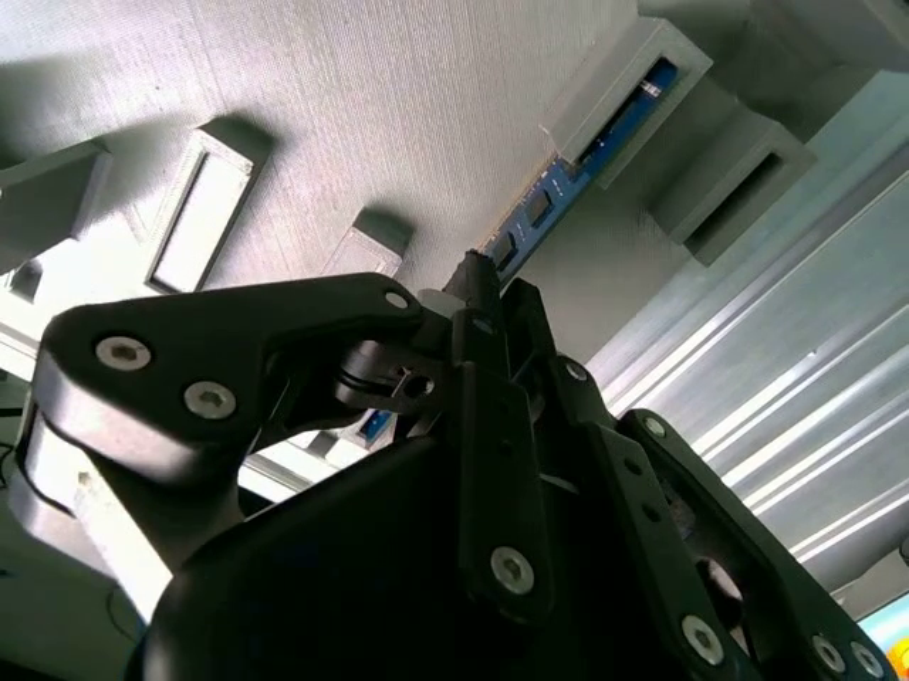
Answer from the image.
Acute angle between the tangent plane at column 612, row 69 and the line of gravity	3 deg
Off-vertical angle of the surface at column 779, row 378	90 deg
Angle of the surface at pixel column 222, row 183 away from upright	89 deg
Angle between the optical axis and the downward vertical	34 deg
